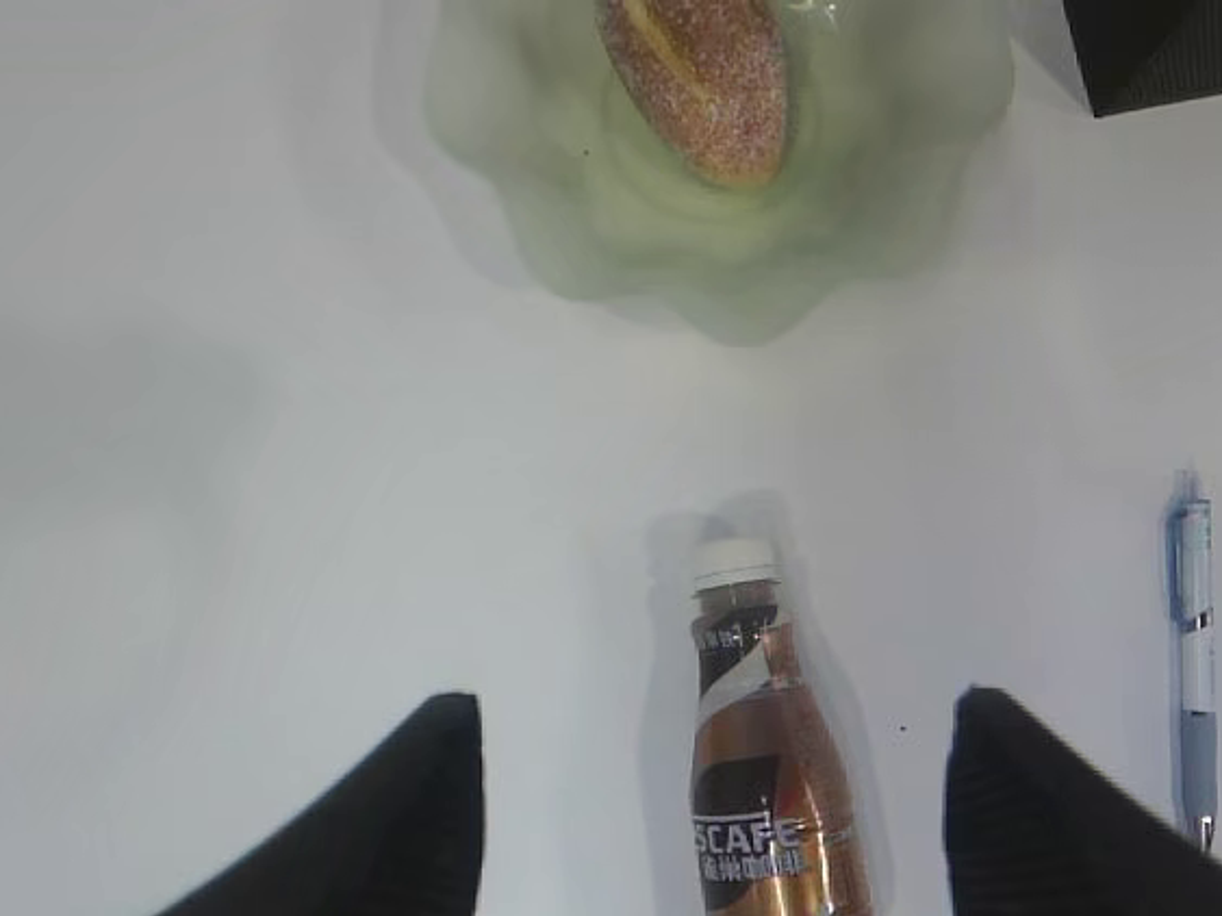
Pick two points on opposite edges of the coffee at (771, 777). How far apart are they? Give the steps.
True span ≈ 5.5 cm
Edges: (691, 792), (843, 765)
Span in pixels = √((843 − 691)² + (792 − 765)²) = 154 px
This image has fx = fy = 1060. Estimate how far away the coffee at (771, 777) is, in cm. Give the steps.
Depth = focal length × true span / span in pixels = 1060 × 5.5 / 154 = 37.9 cm
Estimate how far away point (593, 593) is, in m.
0.424
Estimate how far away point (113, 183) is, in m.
0.440
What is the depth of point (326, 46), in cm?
45.1
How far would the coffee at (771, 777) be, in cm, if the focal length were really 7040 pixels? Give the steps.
Depth = focal length × true span / span in pixels = 7040 × 5.5 / 154 = 251.4 cm
